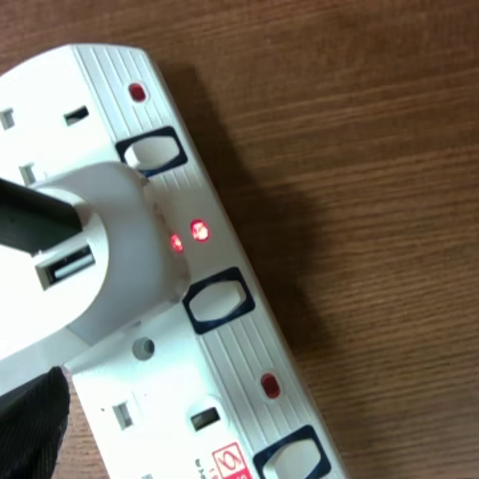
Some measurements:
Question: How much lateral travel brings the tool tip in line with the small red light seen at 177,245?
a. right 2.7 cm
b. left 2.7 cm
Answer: b.

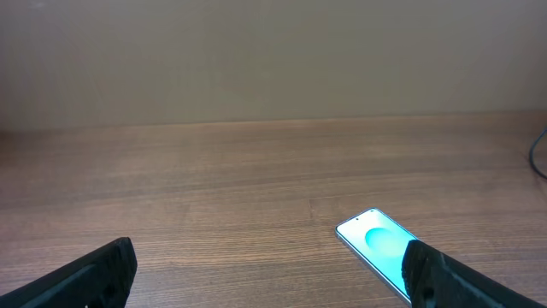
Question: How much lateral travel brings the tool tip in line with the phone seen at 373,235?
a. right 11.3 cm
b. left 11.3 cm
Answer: a.

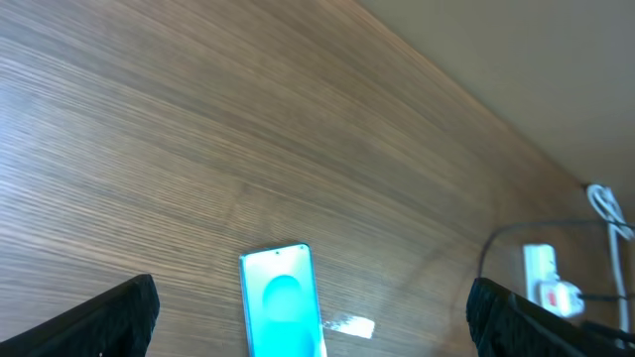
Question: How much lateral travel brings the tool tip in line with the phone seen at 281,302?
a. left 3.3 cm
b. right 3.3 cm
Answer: a.

